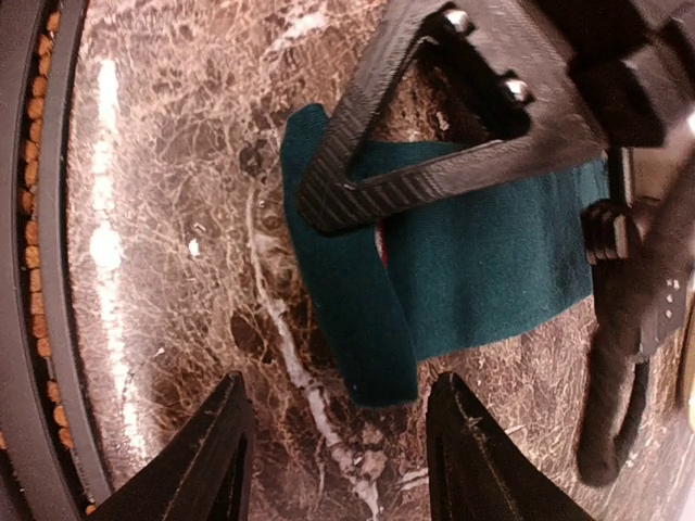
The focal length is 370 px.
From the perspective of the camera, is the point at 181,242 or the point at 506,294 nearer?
the point at 181,242

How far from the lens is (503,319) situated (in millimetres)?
138

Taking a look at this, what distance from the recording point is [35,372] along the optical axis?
9.2 centimetres

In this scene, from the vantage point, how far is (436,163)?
8.7cm

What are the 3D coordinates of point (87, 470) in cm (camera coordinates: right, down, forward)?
(-8.6, 7.2, 9.5)

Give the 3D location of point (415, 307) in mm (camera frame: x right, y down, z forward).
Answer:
(27, 16, 125)

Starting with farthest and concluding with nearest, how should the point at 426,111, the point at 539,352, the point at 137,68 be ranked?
the point at 539,352
the point at 426,111
the point at 137,68

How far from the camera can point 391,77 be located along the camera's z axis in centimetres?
8.2

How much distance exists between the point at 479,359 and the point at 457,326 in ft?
0.095

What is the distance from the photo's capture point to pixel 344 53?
0.124 meters

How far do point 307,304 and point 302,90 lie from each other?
0.073 meters

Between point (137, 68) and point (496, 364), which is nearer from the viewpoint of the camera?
point (137, 68)

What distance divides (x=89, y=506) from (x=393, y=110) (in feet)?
0.616

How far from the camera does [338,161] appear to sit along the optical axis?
9.4 centimetres

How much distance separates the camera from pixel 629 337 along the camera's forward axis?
97 mm

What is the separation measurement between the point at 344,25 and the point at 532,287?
5.17 inches

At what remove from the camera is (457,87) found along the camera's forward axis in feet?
0.342

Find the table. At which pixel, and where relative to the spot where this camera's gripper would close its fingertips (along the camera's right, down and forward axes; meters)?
(186, 217), offset (-0.048, -0.043, 0.027)
